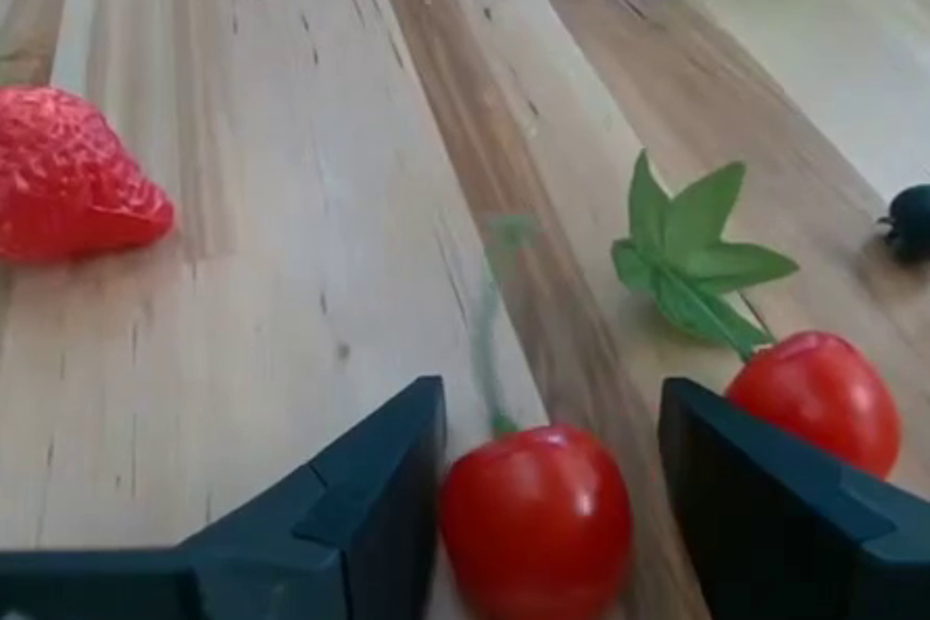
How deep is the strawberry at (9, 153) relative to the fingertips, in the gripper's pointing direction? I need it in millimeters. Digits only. 17
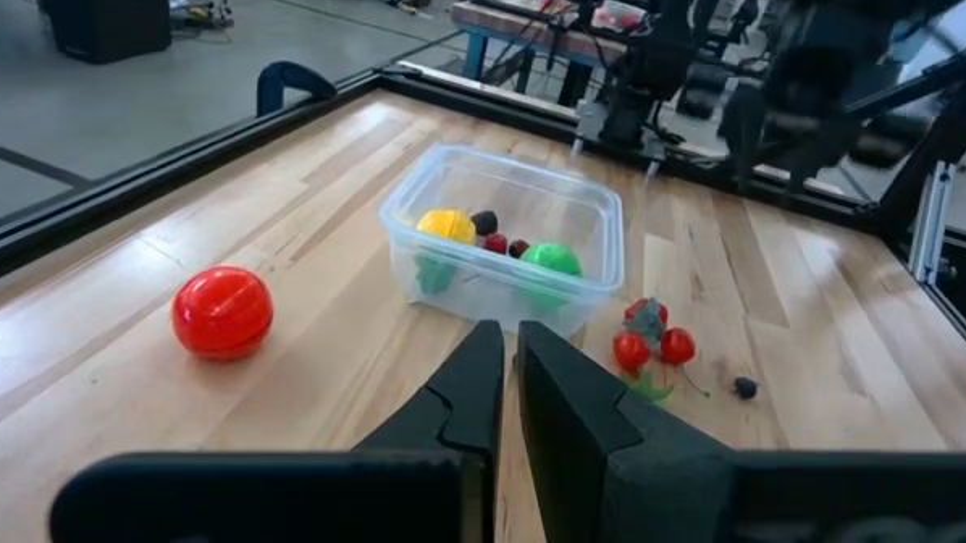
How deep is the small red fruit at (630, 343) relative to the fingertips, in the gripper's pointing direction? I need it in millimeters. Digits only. 233
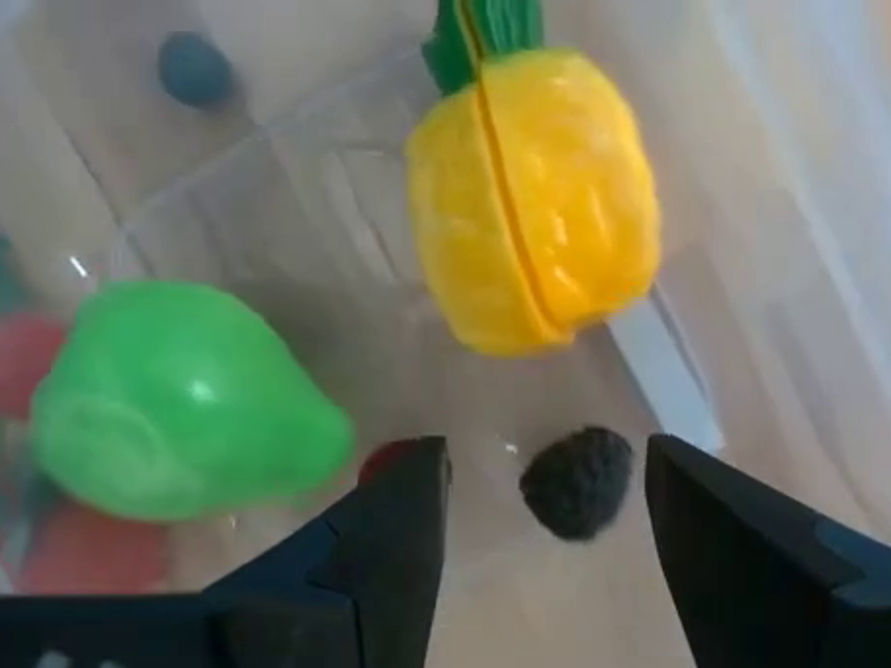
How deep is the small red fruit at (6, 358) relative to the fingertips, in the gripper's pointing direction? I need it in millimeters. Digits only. 55
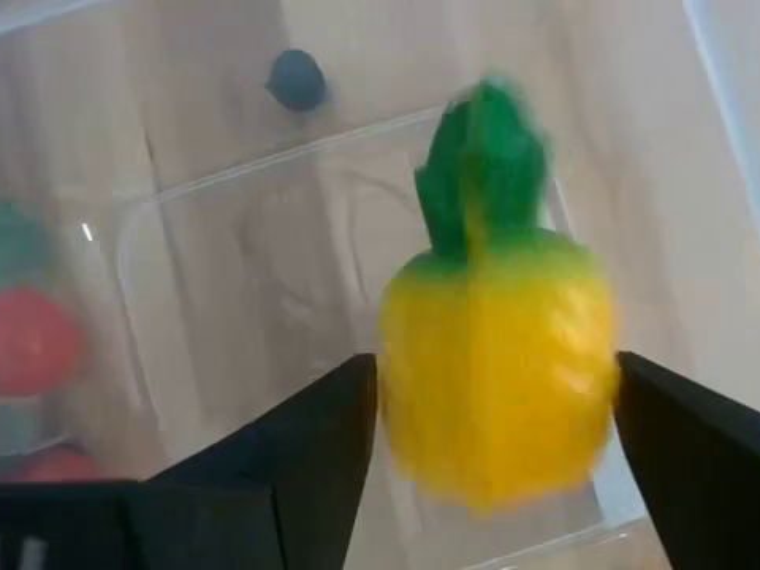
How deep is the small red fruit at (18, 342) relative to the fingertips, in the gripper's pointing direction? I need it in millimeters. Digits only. 27
